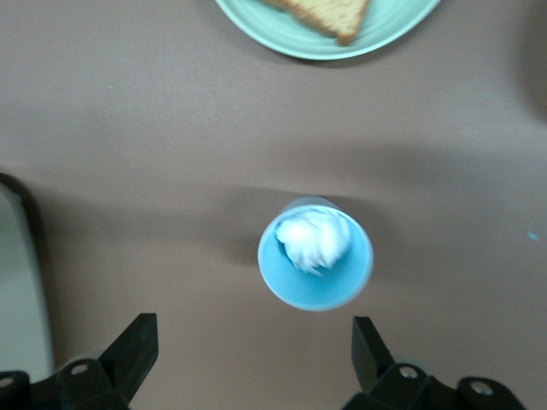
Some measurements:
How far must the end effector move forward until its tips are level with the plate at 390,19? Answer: ~10.6 centimeters
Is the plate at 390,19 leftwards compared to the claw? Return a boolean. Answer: false
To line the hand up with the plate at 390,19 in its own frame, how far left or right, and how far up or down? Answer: right by 9.8 centimeters, up by 19.9 centimeters
